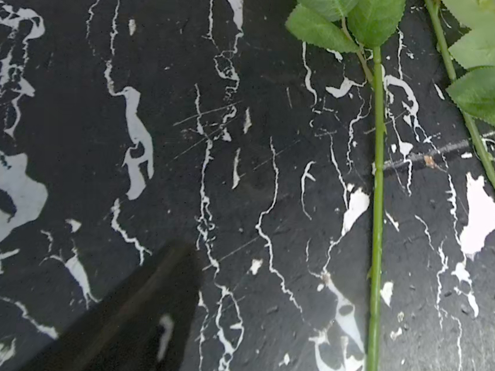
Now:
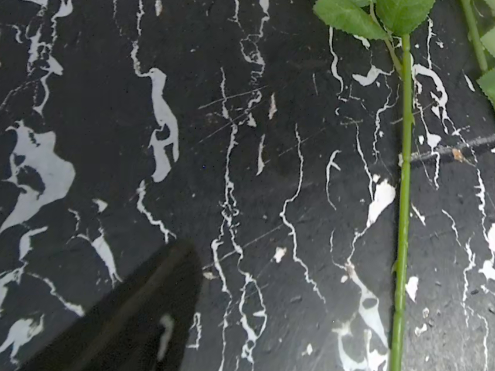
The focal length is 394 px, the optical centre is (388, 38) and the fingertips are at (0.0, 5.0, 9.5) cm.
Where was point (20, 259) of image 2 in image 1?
out of view
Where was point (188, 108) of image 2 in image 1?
[163, 125]
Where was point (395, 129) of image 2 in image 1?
[368, 139]
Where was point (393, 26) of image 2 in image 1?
[365, 39]
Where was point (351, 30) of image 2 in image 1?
[323, 44]
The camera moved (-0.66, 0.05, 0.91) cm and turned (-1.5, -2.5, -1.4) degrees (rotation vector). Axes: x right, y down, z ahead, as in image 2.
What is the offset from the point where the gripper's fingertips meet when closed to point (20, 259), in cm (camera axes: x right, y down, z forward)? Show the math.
Match in image 1: out of view, so can't triangulate
Depth ~ 17.1 cm
Right of the camera ~ -16.0 cm
Down from the camera ~ 9.0 cm
Offset = (right, down, depth) - fingertips = (-16.0, 9.0, 17.1) - (0.0, 5.0, 9.5) = (-16.0, 4.0, 7.6) cm
Between the fingers? no
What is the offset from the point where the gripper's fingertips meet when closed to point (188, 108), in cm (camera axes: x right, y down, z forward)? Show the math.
Match in image 1: (163, 125)
Lens distortion: small
Without the rotation = (163, 125) rotated by (1.5, 2.5, 1.4) degrees = (184, 107)
Parallax in x = 184 - 188 = -4 px, too small to triangulate
Depth ~ 20.1 cm
Right of the camera ~ -10.2 cm
Down from the camera ~ 3.4 cm
Offset = (right, down, depth) - fingertips = (-10.2, 3.4, 20.1) - (0.0, 5.0, 9.5) = (-10.2, -1.6, 10.6) cm
Between the fingers? no
